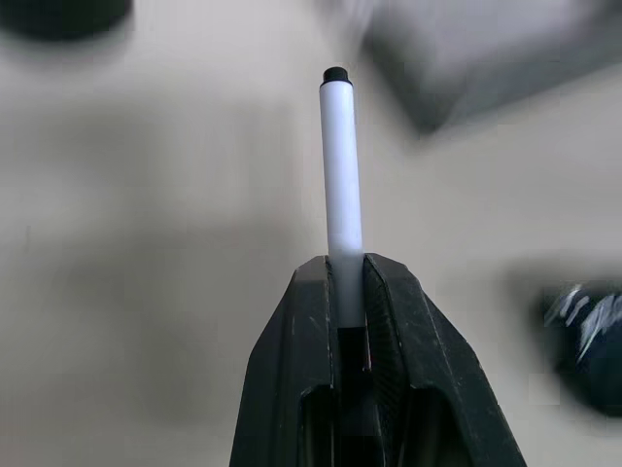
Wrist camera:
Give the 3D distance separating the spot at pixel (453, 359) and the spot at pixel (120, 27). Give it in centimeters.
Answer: 18.2 cm
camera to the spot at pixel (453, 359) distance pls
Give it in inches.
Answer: 2.4 in from the camera.
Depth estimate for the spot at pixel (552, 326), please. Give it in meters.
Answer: I'd say 0.133 m.
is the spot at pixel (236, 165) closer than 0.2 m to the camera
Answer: Yes.
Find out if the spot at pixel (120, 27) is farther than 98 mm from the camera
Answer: Yes.
